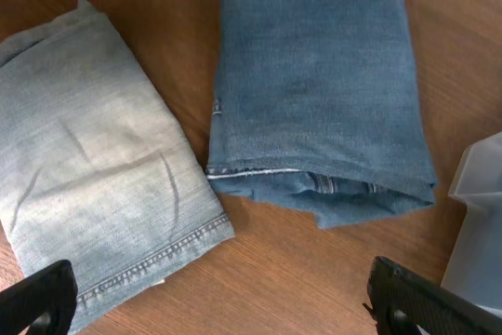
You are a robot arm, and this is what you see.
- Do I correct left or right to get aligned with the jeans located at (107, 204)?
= left
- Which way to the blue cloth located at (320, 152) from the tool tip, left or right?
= right
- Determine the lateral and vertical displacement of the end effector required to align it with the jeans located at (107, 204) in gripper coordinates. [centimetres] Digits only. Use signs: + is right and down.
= (-9.6, 6.3)
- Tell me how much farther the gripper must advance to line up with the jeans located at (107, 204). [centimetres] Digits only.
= 13.8
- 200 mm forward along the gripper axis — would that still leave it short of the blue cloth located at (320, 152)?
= no
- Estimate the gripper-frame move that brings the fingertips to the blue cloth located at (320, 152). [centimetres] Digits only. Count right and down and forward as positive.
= (7.6, 2.2, 15.0)
